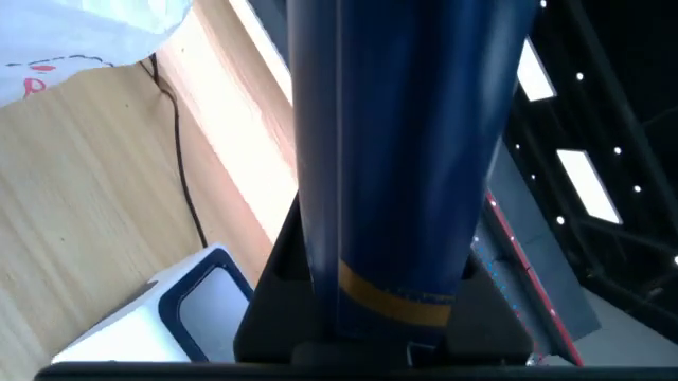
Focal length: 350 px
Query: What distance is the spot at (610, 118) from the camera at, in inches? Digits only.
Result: 111.6
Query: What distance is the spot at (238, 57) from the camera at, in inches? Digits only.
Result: 20.7
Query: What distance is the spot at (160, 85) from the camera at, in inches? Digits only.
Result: 19.6
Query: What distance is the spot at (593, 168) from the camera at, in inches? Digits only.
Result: 123.6
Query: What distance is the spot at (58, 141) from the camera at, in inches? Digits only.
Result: 10.5
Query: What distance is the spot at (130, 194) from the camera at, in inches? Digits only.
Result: 12.1
